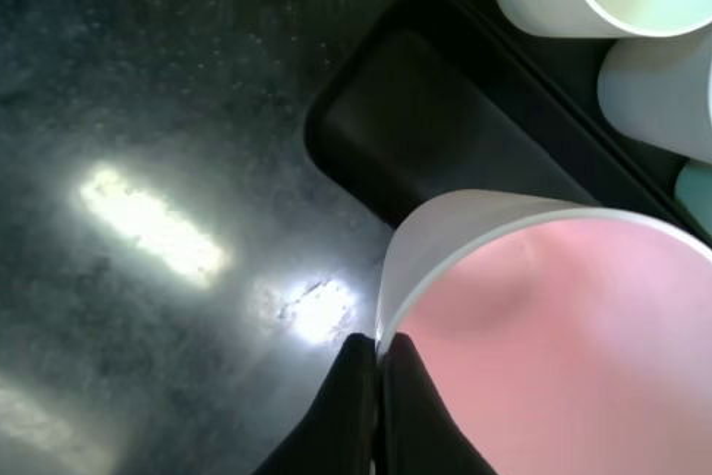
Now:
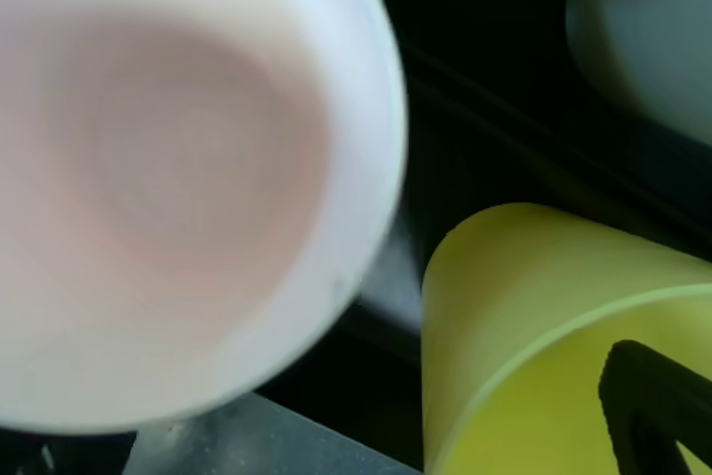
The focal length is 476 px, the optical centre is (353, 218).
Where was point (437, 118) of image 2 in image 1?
[509, 130]
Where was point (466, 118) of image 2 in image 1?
[525, 133]
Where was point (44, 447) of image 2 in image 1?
on the gripper
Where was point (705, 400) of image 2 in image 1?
on the gripper
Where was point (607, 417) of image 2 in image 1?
on the gripper
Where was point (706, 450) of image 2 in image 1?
on the gripper
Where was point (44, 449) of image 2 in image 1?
on the gripper
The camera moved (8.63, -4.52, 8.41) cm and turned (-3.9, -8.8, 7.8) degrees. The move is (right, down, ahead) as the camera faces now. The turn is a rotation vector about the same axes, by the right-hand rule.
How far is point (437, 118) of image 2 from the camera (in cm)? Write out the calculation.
In image 1: (509, 130)
Lens distortion: small
Corrected for the turn = (509, 130) rotated by (3.9, 8.8, -7.8) degrees = (581, 62)
Disparity in x = 581 − 437 = 144 px
Pixels from centre = 581 − 353 = 228 px
Depth = (focal length × move right − pixels from centre × move ahead) / disparity = (476 × 8.63 − 228 × 8.41) / 144 = (4107.88 − 1917.48) / 144 = 2190.4 / 144 = 15.2 cm
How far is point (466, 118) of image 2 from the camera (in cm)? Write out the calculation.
In image 1: (525, 133)
Lens distortion: small
Corrected for the turn = (525, 133) rotated by (3.9, 8.8, -7.8) degrees = (600, 62)
Disparity in x = 600 − 466 = 134 px
Pixels from centre = 600 − 353 = 247 px
Depth = (focal length × move right − pixels from centre × move ahead) / disparity = (476 × 8.63 − 247 × 8.41) / 134 = (4107.88 − 2077.27) / 134 = 2030.61 / 134 = 15.2 cm
